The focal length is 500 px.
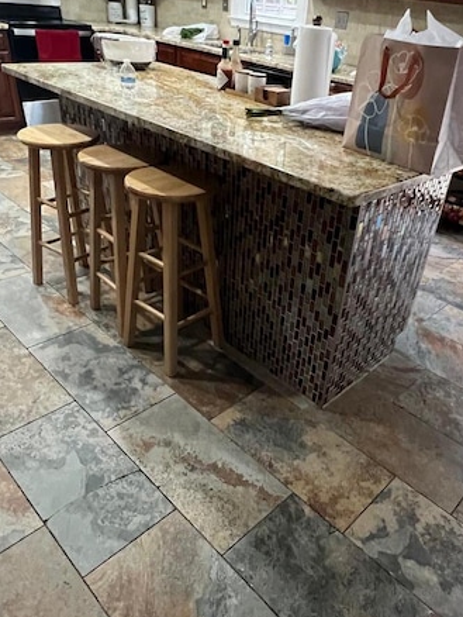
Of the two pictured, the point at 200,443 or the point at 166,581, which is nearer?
the point at 166,581

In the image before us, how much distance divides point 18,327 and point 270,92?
151 centimetres

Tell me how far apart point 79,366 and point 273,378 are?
80cm

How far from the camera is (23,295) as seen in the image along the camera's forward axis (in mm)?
2555

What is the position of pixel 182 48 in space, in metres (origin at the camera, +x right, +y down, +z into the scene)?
(-0.43, -2.36, 4.67)

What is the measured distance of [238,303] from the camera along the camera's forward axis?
7.02 feet

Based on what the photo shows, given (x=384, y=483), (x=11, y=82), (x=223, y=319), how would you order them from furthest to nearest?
(x=11, y=82) → (x=223, y=319) → (x=384, y=483)

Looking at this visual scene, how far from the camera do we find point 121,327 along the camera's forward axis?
2.28 meters

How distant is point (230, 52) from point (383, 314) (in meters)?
1.54

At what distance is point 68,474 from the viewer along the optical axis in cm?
165

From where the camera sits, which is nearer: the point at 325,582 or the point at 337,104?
the point at 325,582

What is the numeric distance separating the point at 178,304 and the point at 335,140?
846mm

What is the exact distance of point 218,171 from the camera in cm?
200

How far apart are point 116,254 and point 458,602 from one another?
1726 mm

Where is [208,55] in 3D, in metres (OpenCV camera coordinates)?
(-0.18, -2.21, 4.47)

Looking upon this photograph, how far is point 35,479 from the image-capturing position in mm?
1631

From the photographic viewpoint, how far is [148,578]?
137 cm

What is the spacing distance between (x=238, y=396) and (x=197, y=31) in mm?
3897

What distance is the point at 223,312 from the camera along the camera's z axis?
2.25 metres

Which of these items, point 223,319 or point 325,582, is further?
point 223,319

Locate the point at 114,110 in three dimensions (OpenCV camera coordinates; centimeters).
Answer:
(-43, -73, 193)

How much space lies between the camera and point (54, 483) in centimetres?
162

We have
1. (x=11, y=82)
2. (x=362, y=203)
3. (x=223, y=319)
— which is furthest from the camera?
(x=11, y=82)
